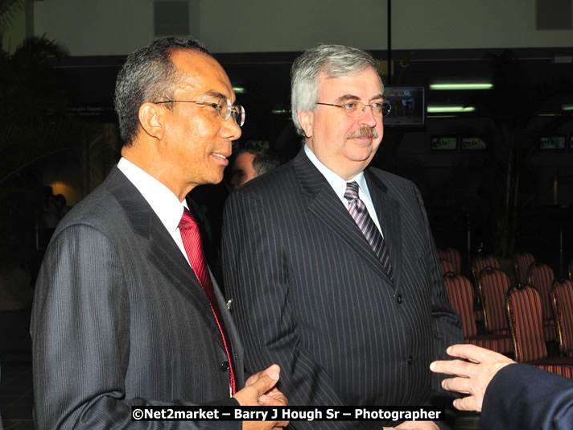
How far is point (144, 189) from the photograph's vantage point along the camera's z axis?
146 cm

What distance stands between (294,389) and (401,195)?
2.48ft

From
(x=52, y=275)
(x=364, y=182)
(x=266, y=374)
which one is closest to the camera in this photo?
(x=52, y=275)

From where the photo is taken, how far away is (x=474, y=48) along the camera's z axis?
960cm

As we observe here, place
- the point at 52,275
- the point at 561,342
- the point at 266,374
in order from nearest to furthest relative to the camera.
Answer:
the point at 52,275 < the point at 266,374 < the point at 561,342

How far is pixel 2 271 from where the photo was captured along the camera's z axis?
833 cm

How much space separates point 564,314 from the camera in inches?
193

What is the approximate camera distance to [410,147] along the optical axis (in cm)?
2094

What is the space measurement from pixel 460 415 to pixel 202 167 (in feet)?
12.9

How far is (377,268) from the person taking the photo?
6.11 ft

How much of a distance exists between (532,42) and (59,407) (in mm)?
9752

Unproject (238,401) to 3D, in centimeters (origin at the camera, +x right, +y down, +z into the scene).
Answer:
(-10, 38, 131)

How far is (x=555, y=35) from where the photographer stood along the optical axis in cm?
948

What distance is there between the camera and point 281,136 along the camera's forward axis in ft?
44.4

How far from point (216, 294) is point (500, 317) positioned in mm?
4604

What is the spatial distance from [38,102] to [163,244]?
20.1 feet

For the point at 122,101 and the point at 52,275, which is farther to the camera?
the point at 122,101

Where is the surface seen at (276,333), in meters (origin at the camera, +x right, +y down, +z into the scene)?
(-0.03, 0.32, 1.74)

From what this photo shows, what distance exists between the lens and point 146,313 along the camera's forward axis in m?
1.27

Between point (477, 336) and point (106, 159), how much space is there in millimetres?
5133

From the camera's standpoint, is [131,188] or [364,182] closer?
[131,188]

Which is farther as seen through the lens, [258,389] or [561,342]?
[561,342]

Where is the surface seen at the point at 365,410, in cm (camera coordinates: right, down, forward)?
(21, 51, 167)
